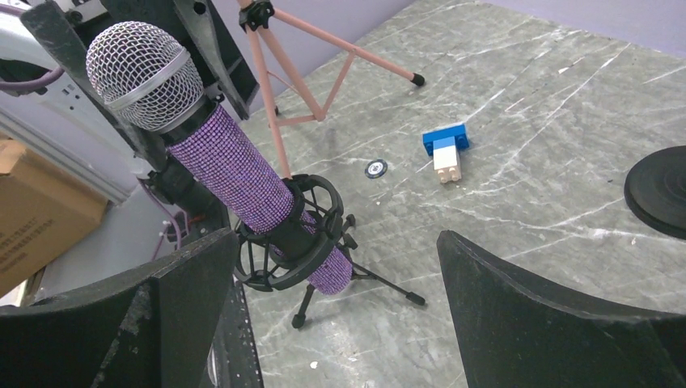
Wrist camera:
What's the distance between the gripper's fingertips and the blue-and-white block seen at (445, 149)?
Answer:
16 inches.
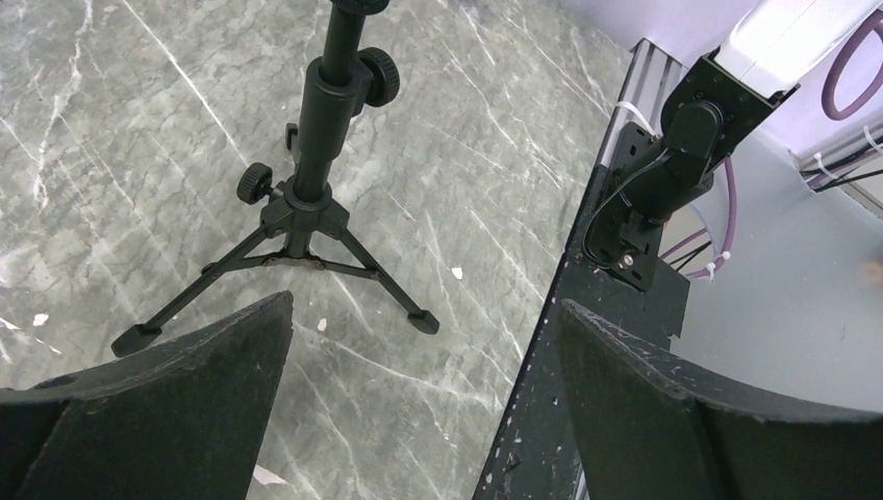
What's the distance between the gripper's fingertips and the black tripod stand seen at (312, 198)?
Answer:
4 inches.
